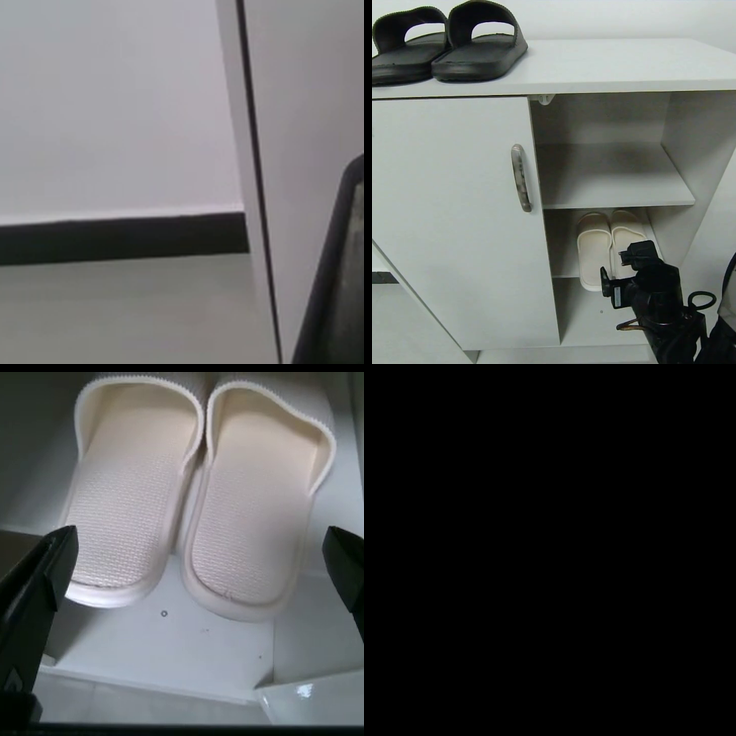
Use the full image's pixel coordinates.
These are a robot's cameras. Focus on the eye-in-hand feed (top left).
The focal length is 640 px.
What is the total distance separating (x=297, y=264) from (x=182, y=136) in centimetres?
29.7

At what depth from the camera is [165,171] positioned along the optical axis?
0.691 meters

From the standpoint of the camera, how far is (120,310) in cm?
73.3

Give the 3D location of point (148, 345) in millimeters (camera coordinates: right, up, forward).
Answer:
(-32, -174, 700)

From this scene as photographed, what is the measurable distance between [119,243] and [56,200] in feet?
0.265

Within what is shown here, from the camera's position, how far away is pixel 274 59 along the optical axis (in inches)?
11.45

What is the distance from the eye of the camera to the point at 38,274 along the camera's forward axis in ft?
2.578

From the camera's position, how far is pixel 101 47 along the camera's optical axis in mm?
607

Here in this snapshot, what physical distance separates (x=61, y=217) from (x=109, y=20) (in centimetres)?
25.3

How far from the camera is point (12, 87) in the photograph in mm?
649

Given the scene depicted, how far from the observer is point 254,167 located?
1.091 feet

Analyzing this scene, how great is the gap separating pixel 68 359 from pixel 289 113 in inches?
19.16

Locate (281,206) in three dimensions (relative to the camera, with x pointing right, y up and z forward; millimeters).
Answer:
(56, -13, 355)

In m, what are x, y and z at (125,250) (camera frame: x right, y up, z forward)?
(-0.060, -0.078, 0.760)

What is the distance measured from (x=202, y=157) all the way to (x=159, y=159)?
0.144 feet

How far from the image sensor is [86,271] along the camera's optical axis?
769mm

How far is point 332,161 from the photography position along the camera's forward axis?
330 millimetres
